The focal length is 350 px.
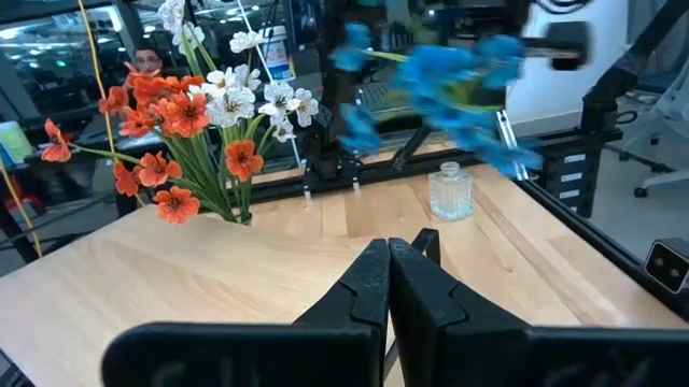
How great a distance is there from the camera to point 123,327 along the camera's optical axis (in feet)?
0.858

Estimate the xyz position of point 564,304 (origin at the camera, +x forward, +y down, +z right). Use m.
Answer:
(0.394, 0.123, 0.248)

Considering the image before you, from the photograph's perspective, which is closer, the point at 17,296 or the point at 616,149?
the point at 17,296

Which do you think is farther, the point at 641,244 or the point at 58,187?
the point at 58,187

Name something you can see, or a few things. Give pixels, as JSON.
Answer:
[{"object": "small clear glass bottle", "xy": [451, 191]}]

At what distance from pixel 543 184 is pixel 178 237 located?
2.472ft

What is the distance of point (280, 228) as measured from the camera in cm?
66.8

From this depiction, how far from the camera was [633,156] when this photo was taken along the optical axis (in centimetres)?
230.1

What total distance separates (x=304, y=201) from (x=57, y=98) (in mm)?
3477

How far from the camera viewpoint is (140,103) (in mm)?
335

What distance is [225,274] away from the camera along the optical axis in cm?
30.2

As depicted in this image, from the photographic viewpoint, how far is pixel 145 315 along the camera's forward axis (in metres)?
0.270

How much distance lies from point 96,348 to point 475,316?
0.945 feet

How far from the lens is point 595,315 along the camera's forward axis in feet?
1.225

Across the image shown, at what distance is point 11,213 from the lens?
2.621 meters

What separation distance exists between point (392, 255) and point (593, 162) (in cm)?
86.3

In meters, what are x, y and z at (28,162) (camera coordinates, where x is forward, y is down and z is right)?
(2.038, -0.205, -1.884)

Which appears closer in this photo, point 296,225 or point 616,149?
point 296,225
